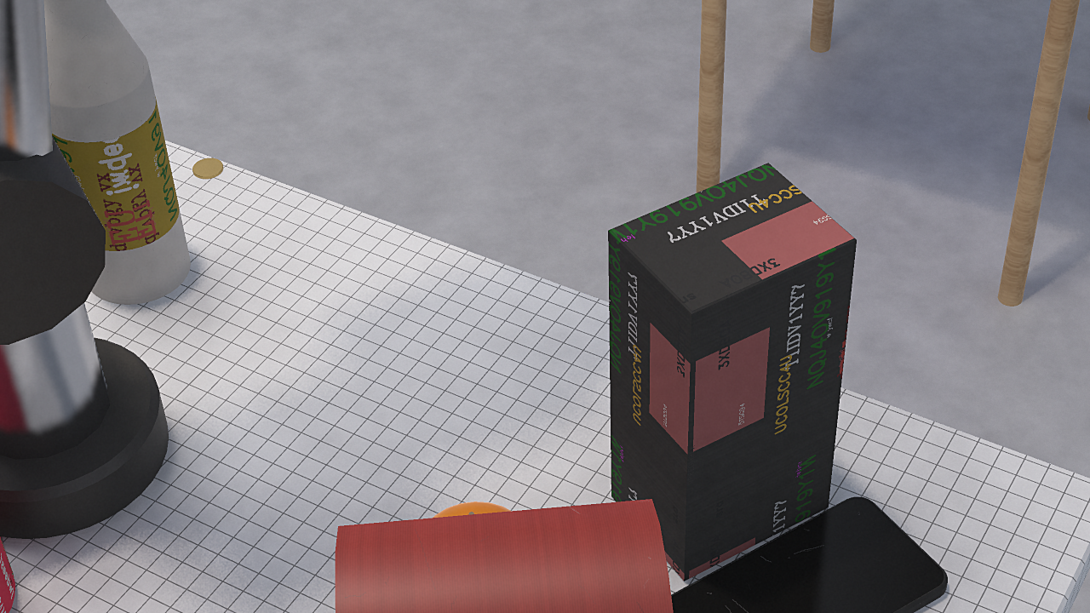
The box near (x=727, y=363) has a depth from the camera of 80.5 cm.
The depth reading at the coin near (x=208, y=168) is 113.5 cm.
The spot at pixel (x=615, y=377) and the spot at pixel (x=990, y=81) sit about 171.4 cm from each other.
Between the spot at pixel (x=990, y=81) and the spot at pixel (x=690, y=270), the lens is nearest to the spot at pixel (x=690, y=270).
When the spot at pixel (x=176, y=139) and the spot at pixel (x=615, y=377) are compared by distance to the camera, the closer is the spot at pixel (x=615, y=377).
